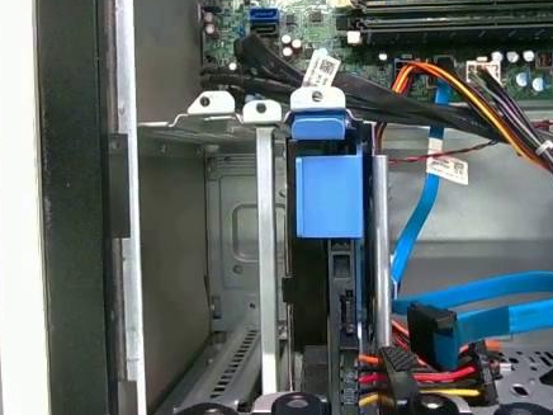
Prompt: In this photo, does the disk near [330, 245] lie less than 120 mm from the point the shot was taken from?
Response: No

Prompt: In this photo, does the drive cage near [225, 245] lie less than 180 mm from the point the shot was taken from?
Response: No

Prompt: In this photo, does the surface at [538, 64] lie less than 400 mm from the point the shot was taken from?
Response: Yes

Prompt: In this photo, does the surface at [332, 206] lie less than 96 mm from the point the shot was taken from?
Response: No

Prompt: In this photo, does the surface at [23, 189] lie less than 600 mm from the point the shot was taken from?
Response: Yes

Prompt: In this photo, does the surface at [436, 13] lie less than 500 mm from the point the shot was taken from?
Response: Yes

